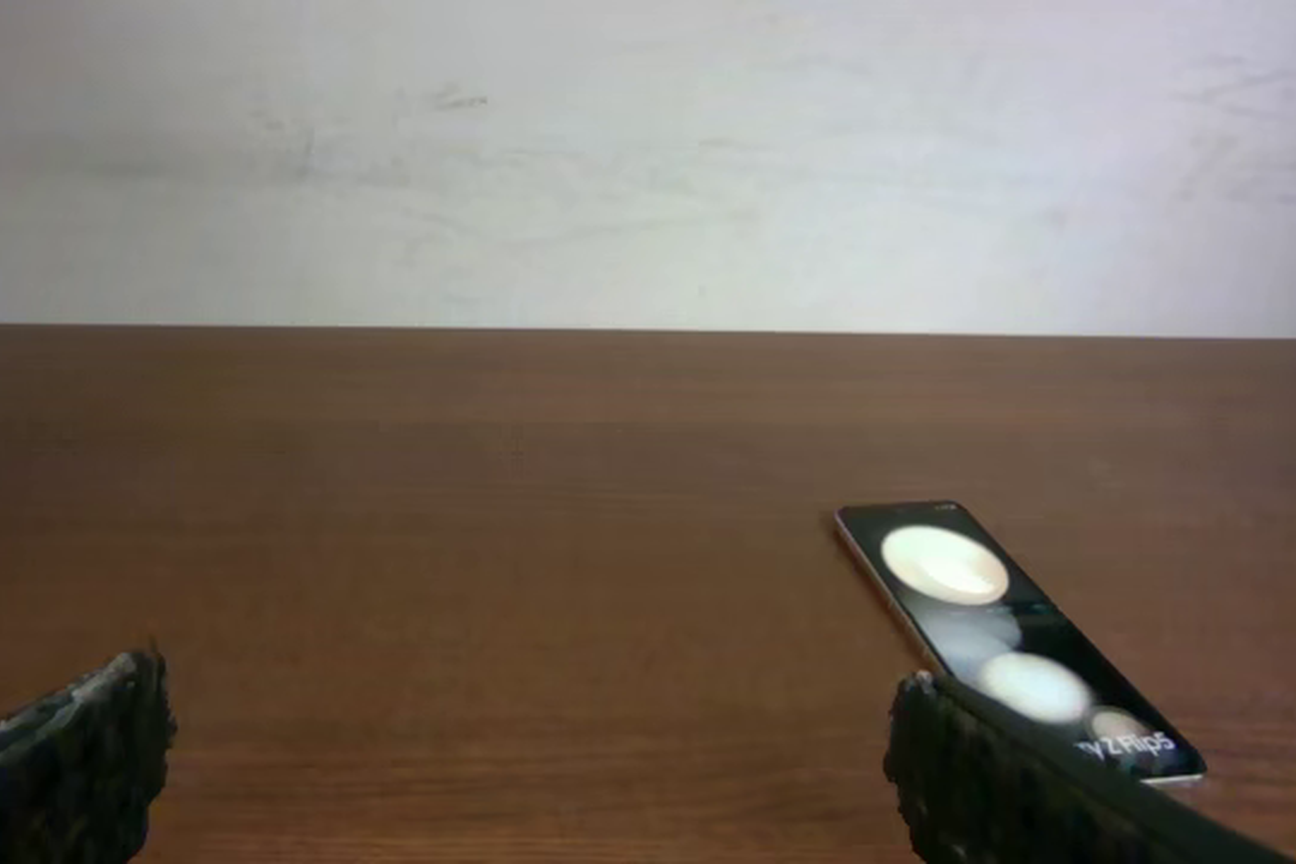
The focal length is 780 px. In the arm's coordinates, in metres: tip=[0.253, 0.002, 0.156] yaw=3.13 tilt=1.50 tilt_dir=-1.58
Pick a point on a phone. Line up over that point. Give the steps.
Phone: at (1002, 639)
Going straight down, the gripper lands: below the image
Gap right in the image ≈ 0.198 m
Gap up in the image ≈ 0.181 m
Image right, in the arm's axes = (cos(yaw), sin(yaw)) = (cos(3.13), sin(3.13)) = (-1.000, 0.012)
Image up, in the arm's axes = (-sin(yaw), cos(yaw)) = (-0.012, -1.000)
Move = gap right · image right + gap up · image up = 0.198 · (-1.000, 0.012) + 0.181 · (-0.012, -1.000) = (-0.200, -0.179) m
New position = tip + move = (0.253, 0.002) + (-0.200, -0.179) = (0.053, -0.177) m
Distance to move = √((-0.200)² + (-0.179)²) = 0.268 m
Already lined up (within 0.02 m)? 0.268 ≥ 0.02, so no
